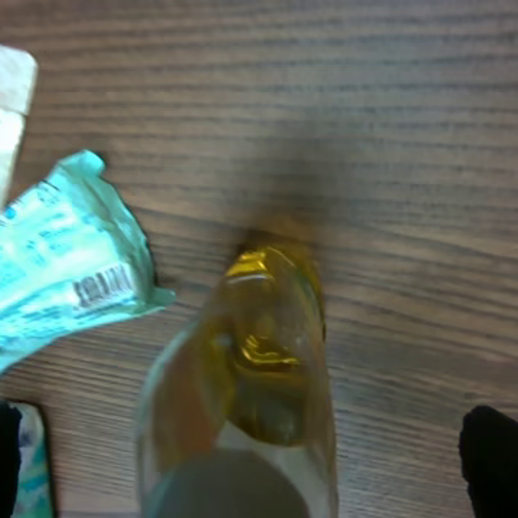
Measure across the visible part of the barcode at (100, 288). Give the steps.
Physical span ≈ 2.5 cm
Endpoints: (78, 297), (131, 276)
Span in pixels = √((131 - 78)² + (297 - 276)²) = 57 px
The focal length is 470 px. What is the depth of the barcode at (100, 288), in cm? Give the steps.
Depth = focal length × physical span / span in pixels = 470 × 2.5 / 57 = 20.6 cm
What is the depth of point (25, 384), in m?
0.24
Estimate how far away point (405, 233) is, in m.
0.21
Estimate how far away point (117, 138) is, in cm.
21.4
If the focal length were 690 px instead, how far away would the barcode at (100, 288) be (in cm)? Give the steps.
Depth = focal length × physical span / span in pixels = 690 × 2.5 / 57 = 30.3 cm
